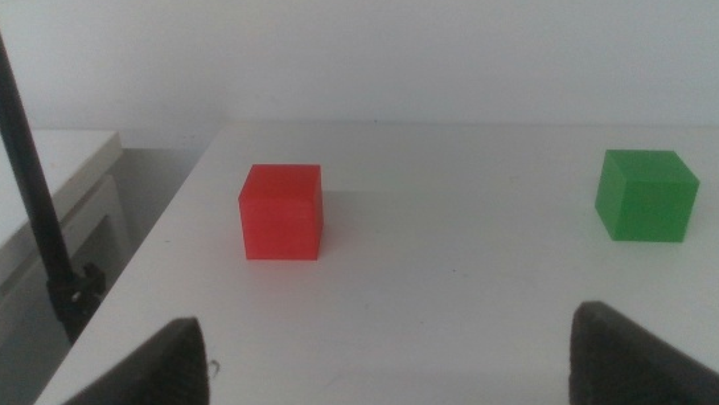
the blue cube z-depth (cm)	Not in this picture
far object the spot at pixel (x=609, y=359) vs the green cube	green cube
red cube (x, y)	(x=282, y=211)
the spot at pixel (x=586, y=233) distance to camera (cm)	44.7
